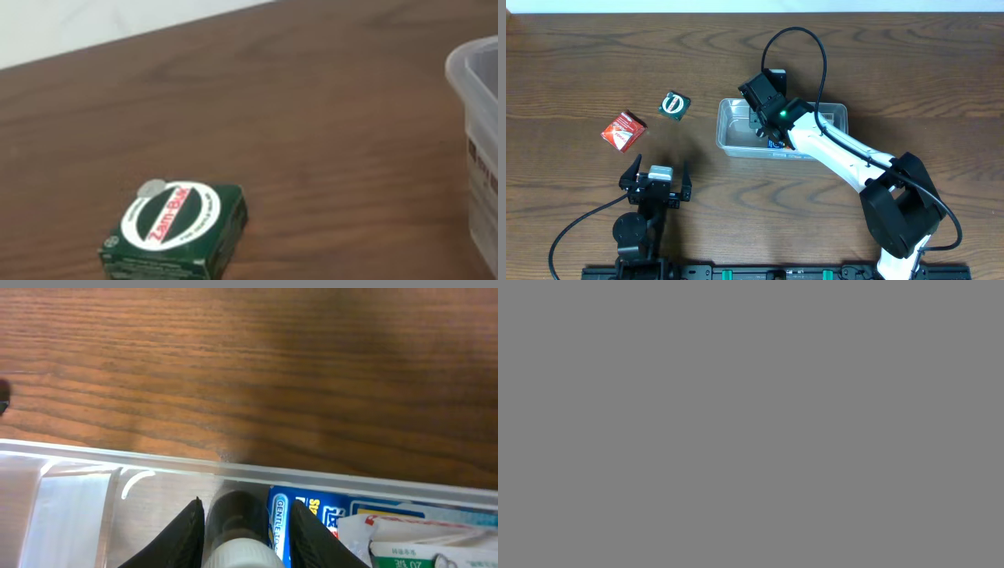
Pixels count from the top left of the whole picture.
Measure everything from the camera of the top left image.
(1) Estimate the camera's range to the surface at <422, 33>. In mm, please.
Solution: The depth is 499 millimetres.
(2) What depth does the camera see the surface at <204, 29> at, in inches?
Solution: I'd say 23.0 inches.
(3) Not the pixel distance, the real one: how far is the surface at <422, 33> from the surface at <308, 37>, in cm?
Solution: The distance is about 9.3 centimetres.
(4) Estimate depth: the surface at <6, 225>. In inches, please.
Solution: I'd say 15.1 inches.
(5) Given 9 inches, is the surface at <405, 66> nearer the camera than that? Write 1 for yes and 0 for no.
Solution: 0
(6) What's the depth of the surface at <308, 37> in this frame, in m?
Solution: The camera is 0.530 metres from the surface at <308, 37>.
